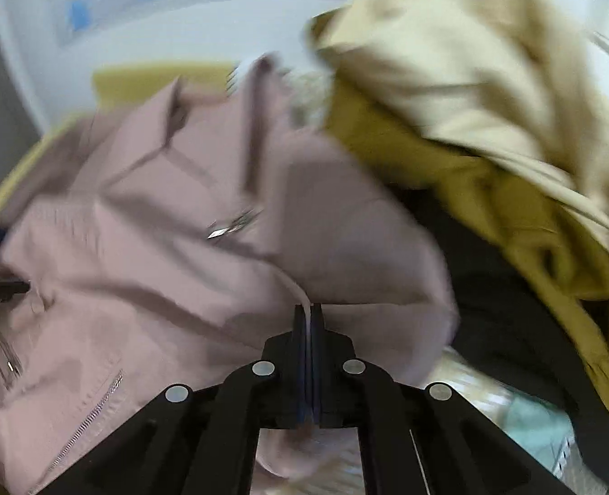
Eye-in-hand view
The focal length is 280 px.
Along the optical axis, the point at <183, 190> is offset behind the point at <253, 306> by 2.0 inches.
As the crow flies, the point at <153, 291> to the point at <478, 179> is 8.7 inches.
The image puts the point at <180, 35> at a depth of 11.9 inches.
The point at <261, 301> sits 5.6 inches from the camera.
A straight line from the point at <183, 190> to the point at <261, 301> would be 4.4 inches long.
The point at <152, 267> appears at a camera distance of 6.2 inches.
